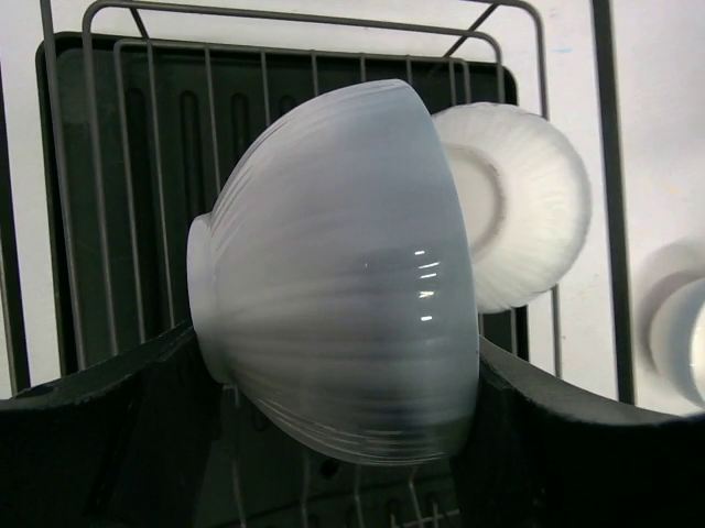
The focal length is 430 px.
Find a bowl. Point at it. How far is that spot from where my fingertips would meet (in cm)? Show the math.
Where the fingertips would meet: pixel (333, 318), depth ~ 14.9 cm
Bowl: pixel (520, 175), depth ~ 18.9 cm
Ahead = object depth - fingertip depth = 18.9 - 14.9 = 4.0 cm
Right of the fingertips ~ 8.1 cm
Down from the fingertips ~ -5.8 cm
Straight-line distance = sqrt(ahead**2 + right**2 + down**2) = sqrt(4.0**2 + 8.1**2 + (-5.8)**2) = 10.7 cm
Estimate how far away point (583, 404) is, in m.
0.072
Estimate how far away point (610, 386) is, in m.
0.391
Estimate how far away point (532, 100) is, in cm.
36.3
